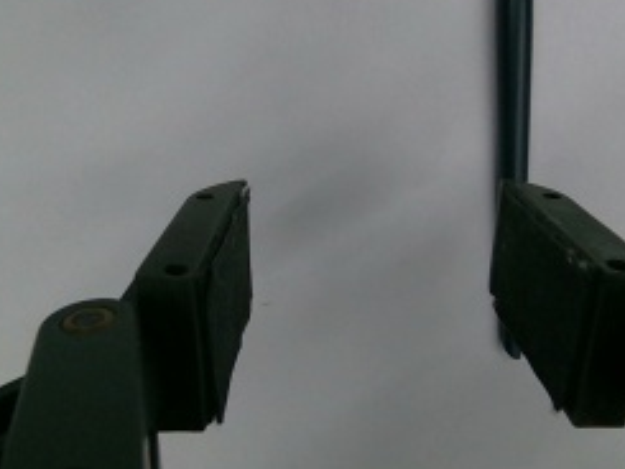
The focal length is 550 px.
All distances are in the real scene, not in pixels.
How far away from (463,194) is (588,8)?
0.053 metres

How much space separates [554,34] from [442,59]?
2.8 cm

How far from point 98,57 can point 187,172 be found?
0.033 metres

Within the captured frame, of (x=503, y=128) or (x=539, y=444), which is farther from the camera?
(x=539, y=444)

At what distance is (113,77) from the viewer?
0.129m

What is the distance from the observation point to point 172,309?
7.5 cm

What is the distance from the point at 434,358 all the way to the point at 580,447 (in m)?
0.059

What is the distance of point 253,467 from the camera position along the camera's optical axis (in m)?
0.166

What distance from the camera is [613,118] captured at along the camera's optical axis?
0.445ft

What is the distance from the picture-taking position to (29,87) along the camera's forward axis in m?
0.130

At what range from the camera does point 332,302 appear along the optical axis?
0.150 metres

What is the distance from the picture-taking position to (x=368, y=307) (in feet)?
0.493

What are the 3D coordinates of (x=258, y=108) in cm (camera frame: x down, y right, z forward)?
(-3.0, -1.3, 13.3)

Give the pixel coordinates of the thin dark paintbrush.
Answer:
(514, 62)

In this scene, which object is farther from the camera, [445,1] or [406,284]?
[406,284]

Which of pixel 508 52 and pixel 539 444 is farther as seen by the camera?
pixel 539 444

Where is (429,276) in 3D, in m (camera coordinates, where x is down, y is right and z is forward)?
(0.011, 0.032, 0.148)

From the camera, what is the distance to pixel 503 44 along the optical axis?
12.7 cm
